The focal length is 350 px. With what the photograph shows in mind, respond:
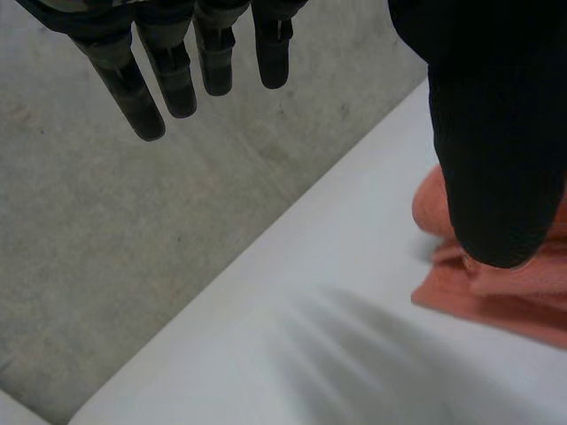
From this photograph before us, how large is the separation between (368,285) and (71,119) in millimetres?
533

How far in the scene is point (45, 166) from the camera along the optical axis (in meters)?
0.556

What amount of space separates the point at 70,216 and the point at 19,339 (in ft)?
0.704

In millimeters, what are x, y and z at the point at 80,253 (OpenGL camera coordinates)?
(-344, -64, -582)

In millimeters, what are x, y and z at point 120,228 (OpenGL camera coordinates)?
(-283, -23, -600)

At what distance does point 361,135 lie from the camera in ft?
2.447

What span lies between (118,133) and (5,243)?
246mm

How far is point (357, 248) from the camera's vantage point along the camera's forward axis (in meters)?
0.424

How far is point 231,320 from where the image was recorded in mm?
488

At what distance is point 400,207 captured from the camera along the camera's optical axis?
0.432 meters

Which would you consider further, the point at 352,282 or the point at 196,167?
the point at 196,167

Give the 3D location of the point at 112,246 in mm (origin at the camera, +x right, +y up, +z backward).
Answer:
(-297, -54, -597)

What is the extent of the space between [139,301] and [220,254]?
16.4cm

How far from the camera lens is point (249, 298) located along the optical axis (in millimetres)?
508

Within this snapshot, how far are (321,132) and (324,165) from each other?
0.067 metres

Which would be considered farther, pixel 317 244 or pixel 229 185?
pixel 229 185

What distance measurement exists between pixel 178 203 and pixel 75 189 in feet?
0.544

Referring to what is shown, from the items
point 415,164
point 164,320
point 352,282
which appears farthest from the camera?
point 164,320

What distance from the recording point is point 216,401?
37.0 cm

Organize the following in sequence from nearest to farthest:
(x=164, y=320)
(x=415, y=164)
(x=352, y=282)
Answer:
(x=352, y=282) → (x=415, y=164) → (x=164, y=320)

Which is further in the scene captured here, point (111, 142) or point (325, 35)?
point (325, 35)

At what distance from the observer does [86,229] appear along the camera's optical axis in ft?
1.910

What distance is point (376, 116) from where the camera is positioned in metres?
0.756
